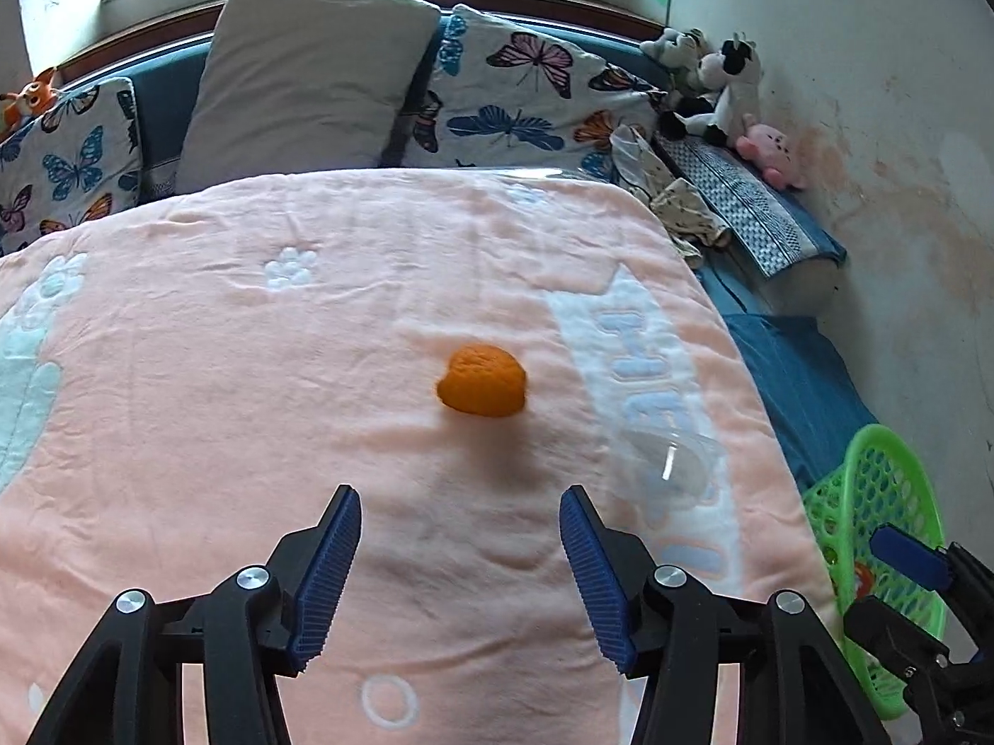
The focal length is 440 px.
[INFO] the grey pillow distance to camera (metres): 0.710
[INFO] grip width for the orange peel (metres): 0.045
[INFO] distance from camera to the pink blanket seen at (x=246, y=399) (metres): 0.230
